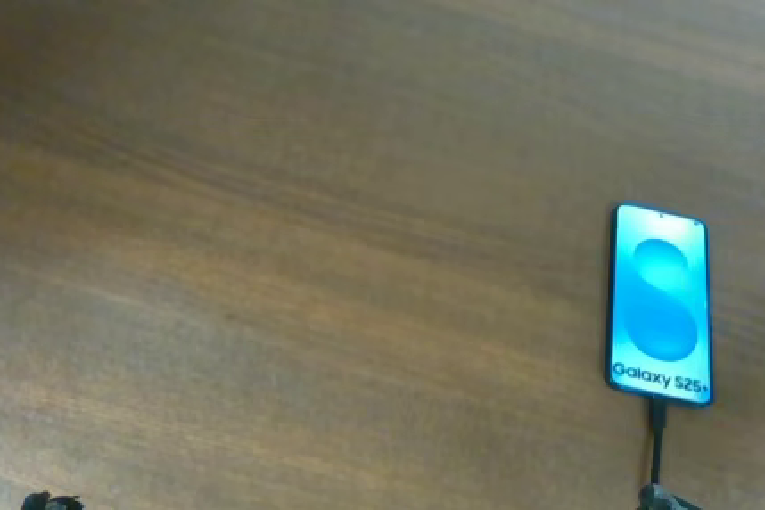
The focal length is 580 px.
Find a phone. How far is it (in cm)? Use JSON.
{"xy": [658, 353], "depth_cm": 41.0}
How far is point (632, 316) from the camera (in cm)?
42.0
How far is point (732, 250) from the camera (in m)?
0.462
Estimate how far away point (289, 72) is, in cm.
48.6
